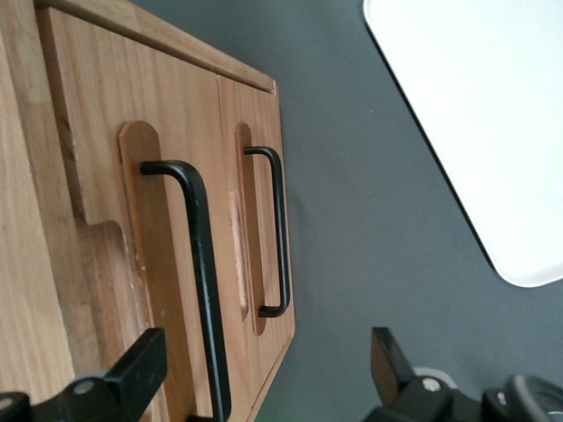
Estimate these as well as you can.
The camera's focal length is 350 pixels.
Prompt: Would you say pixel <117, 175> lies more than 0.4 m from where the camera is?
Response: No

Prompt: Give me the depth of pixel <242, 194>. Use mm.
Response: Roughly 321 mm.

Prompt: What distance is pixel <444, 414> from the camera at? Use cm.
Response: Estimated at 8.5 cm.

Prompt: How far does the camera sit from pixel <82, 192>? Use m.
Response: 0.152 m from the camera.

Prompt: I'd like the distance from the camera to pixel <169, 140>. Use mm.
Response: Close to 214 mm.

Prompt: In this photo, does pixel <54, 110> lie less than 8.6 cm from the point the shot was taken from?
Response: No

